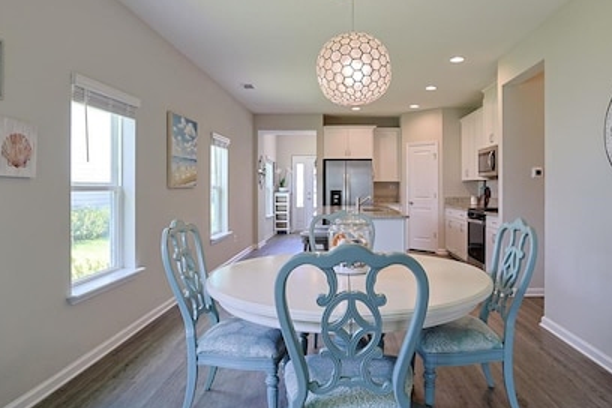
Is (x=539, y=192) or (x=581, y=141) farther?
(x=539, y=192)

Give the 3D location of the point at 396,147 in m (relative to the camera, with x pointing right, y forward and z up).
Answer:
(1.78, 7.70, 1.10)

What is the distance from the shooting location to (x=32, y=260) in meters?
2.34

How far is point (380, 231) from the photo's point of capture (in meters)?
4.72

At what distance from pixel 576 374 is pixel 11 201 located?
3.35 meters

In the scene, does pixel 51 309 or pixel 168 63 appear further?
pixel 168 63

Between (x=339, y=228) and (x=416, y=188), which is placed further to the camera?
(x=416, y=188)

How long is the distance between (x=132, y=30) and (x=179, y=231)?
1.94 meters

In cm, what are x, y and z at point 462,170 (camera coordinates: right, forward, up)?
(269, 669, 58)

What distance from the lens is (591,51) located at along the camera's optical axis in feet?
8.34

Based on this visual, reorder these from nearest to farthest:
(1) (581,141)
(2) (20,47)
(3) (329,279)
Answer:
(3) (329,279) < (2) (20,47) < (1) (581,141)

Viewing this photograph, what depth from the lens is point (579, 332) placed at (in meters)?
2.82

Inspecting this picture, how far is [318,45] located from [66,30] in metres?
2.08

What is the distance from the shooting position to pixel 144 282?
3.58 metres

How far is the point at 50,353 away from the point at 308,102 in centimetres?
493

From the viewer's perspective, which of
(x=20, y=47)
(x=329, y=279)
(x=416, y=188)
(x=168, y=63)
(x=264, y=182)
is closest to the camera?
(x=329, y=279)

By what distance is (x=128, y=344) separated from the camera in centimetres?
319

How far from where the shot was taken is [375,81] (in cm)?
220

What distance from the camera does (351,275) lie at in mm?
2110

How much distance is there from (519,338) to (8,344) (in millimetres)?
3264

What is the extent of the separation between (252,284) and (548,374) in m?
1.97

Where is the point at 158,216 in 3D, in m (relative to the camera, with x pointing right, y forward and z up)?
(-1.29, 3.78, -0.10)

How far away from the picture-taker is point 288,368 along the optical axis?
69.1 inches
